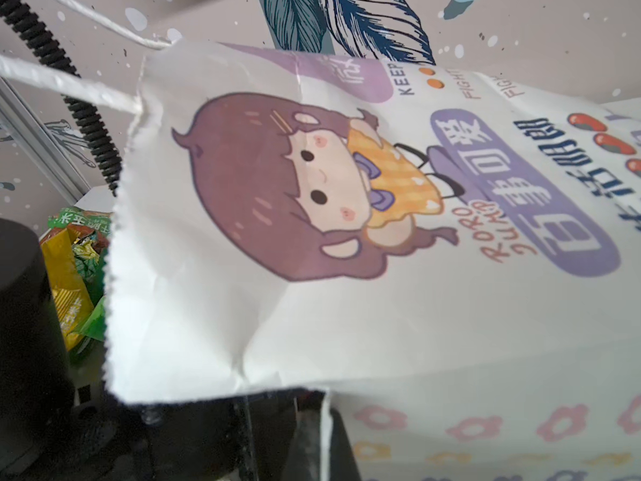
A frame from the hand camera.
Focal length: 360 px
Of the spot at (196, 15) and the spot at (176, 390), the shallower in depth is the spot at (176, 390).
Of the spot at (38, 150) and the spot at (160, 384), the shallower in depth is the spot at (160, 384).
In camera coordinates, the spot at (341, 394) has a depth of 3.4 in.
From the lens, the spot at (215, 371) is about 3.2 in away.
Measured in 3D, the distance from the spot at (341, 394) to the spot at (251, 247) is 1.7 in.
